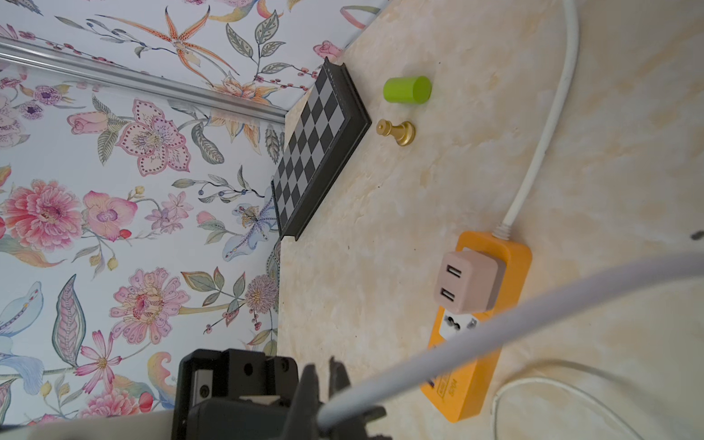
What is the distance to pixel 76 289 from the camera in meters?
0.555

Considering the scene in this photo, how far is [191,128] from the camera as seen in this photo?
0.708 m

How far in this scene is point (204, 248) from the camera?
701 mm

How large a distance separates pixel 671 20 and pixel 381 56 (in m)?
0.310

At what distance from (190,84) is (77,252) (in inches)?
16.35

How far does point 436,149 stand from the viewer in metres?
0.356

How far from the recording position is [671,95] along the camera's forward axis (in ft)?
0.679

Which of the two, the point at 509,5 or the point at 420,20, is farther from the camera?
the point at 420,20

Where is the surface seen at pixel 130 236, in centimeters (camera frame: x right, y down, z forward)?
(-48.5, 3.4, 61.5)

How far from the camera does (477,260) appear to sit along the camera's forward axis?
0.238 meters

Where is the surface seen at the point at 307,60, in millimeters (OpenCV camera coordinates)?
(-94, -308, 609)

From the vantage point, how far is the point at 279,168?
2.256ft

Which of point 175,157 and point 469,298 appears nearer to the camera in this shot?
point 469,298

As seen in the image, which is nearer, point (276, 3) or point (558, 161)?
point (558, 161)

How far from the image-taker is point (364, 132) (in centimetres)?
47.1

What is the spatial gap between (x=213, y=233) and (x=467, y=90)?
625 millimetres

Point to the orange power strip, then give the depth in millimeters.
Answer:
(473,387), 277 millimeters

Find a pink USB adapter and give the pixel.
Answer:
(469,279)

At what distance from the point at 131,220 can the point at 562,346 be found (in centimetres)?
74.7
